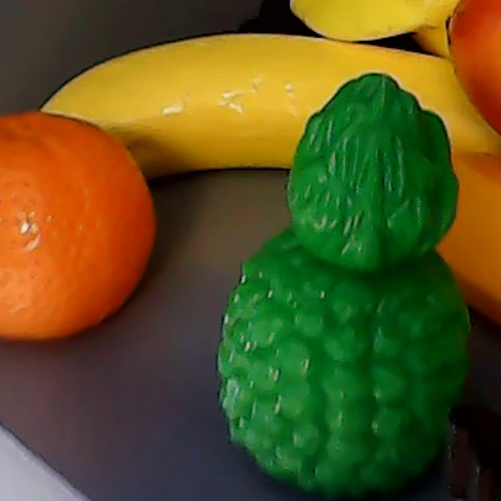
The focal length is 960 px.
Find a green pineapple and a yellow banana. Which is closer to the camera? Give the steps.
Green pineapple: pixel (344, 350), depth ≈ 14.5 cm
Yellow banana: pixel (217, 102), depth ≈ 26.2 cm
Depths: 14.5 < 26.2
Answer: green pineapple
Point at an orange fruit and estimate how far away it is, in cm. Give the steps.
Location: (42, 198)
Edges: (44, 114), (44, 338)
Apparent size = 338 − 114 = 224 px
Physical size ≈ 5.1 cm
Depth = focal length × physical size ÷ apparent size = 960 × 5.1 ÷ 224 = 21.9 cm
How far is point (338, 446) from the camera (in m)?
0.151
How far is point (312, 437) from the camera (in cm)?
15.0
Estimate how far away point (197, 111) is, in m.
0.264
